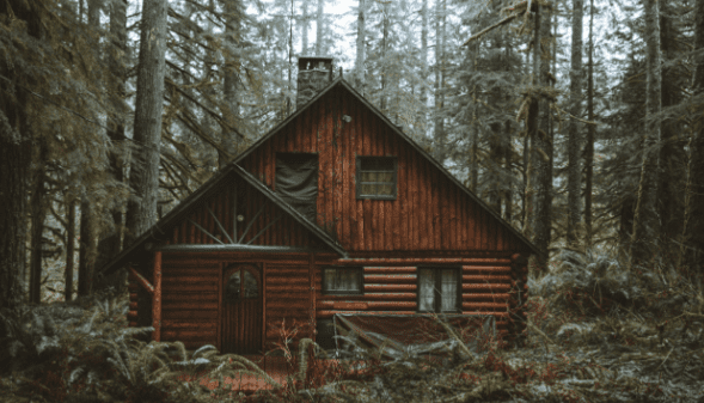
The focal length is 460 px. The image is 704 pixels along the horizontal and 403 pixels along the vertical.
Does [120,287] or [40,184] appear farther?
[120,287]

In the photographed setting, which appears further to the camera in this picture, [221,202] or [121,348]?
[221,202]

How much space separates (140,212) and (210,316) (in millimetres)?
3306

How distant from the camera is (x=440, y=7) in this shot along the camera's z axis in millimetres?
28681

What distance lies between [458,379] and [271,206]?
581cm

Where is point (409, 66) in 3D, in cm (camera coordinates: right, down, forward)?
(283, -668, 2286)

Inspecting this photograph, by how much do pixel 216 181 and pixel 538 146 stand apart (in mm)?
9409

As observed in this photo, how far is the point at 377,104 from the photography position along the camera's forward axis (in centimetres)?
2399

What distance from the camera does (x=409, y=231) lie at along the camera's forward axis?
12407 mm

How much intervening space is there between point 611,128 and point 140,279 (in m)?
20.0

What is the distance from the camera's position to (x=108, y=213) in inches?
398

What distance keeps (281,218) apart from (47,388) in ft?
18.9

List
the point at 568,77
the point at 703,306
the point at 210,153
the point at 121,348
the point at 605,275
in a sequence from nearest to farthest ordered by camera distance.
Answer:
the point at 121,348 → the point at 703,306 → the point at 605,275 → the point at 210,153 → the point at 568,77

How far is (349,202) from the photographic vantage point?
491 inches

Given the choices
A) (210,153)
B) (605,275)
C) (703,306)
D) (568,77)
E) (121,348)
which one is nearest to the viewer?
(121,348)

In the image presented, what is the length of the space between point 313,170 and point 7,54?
24.1 feet

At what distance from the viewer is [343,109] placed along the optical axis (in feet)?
42.0

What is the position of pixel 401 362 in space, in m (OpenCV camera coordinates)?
(0.92, 3.05, 8.71)

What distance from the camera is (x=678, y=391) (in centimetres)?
707

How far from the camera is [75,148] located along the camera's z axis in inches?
322

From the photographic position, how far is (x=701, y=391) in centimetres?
695

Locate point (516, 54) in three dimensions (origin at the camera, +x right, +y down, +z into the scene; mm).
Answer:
(7427, -6630, 21008)
